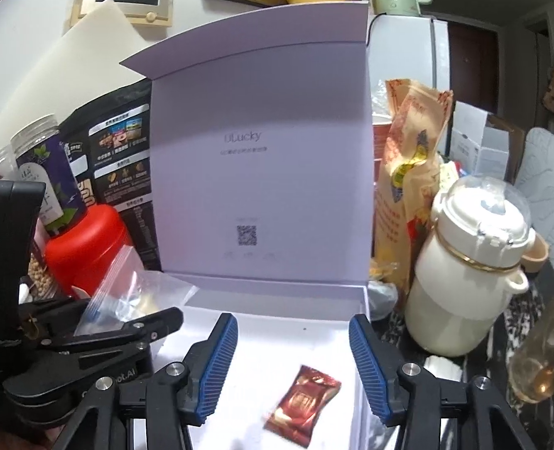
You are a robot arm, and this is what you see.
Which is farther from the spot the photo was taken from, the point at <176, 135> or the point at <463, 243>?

The point at <176, 135>.

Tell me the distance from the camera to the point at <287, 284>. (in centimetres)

23.4 centimeters.

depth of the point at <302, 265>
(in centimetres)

22.7 centimeters.

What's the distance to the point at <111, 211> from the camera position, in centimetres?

22.1 centimeters.

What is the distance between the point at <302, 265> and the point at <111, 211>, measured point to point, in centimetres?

19.8 centimeters.

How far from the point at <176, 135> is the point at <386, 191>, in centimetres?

20.5 centimeters.

